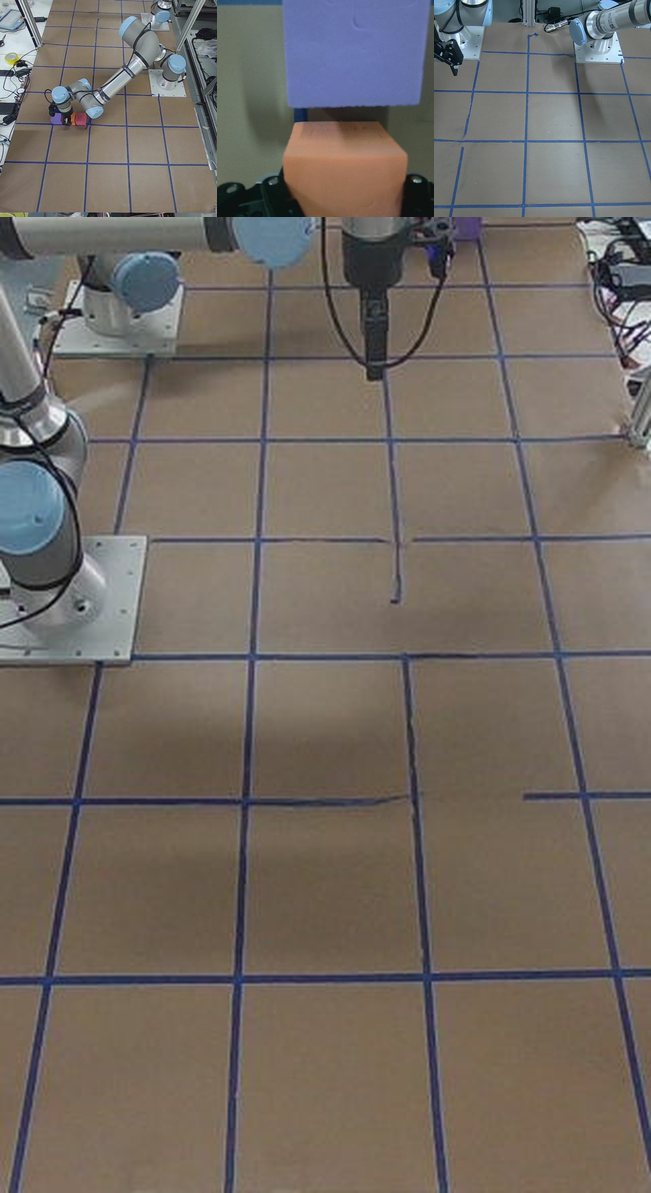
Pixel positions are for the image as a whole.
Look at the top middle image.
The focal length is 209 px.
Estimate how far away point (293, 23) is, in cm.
8.6
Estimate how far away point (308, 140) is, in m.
0.120
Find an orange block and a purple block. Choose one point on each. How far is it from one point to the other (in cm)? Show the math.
Orange block: pixel (345, 167), depth ≈ 10.5 cm
Purple block: pixel (356, 51), depth ≈ 8.9 cm
Offset across the image ≈ 5.4 cm
Depth offset = 10.5 − 8.9 = 1.6 cm
Distance = √(offset across the image² + depth offset²) = √(5.4² + 1.6²) = 5.6 cm
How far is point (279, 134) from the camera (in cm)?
15.9
